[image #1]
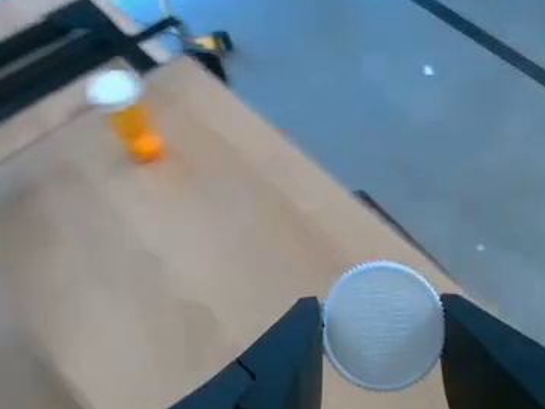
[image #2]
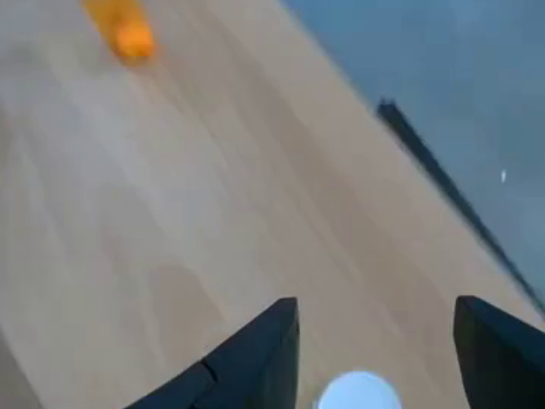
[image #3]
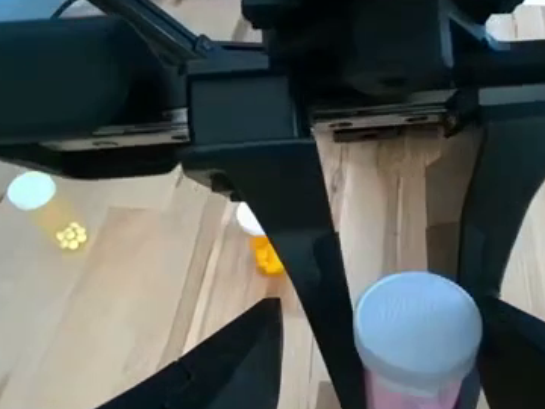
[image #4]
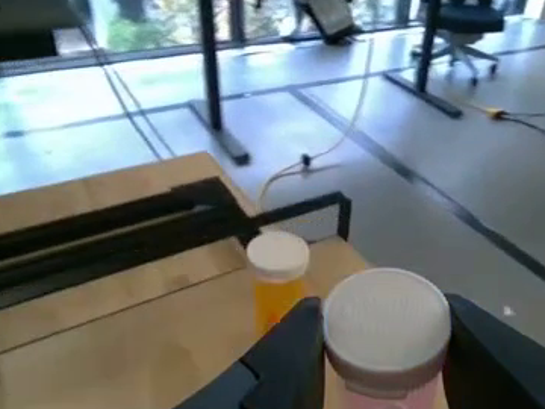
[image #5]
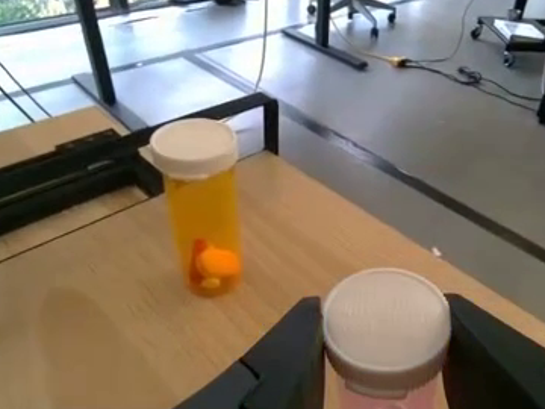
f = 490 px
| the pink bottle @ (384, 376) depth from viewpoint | 0.082 metres |
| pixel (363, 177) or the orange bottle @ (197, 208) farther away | pixel (363, 177) |
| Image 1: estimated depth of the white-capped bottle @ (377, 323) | 0.096 metres |
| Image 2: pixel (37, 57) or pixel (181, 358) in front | pixel (181, 358) |
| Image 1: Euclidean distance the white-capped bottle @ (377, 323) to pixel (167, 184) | 0.257 metres |
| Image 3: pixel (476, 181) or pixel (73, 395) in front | pixel (476, 181) |
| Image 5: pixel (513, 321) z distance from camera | 0.169 metres |
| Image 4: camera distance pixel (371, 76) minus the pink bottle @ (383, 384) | 3.321 metres |
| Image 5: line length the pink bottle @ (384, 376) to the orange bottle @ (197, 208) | 0.099 metres |
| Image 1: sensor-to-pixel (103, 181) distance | 0.341 metres |
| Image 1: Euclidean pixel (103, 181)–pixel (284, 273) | 0.138 metres |
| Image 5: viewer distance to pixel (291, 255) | 0.201 metres |
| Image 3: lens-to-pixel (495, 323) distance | 0.086 metres |
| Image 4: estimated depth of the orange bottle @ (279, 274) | 0.204 metres |
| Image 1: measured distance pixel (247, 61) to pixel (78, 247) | 1.596 metres |
